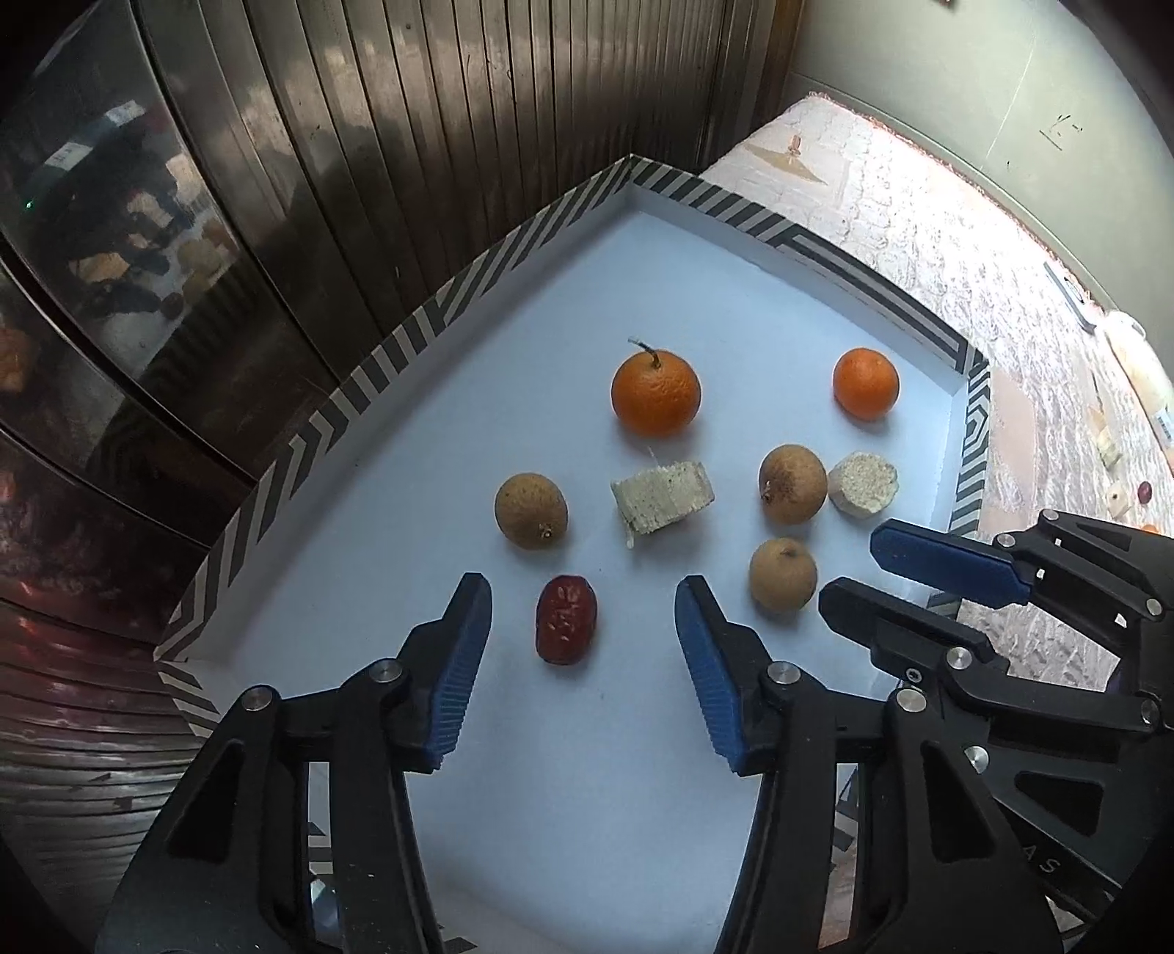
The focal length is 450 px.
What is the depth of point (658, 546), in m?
0.16
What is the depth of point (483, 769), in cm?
12.8
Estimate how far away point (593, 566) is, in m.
0.15
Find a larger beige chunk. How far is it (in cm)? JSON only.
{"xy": [654, 498], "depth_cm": 13.8}
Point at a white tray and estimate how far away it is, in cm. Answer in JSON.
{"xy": [585, 820], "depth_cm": 12.1}
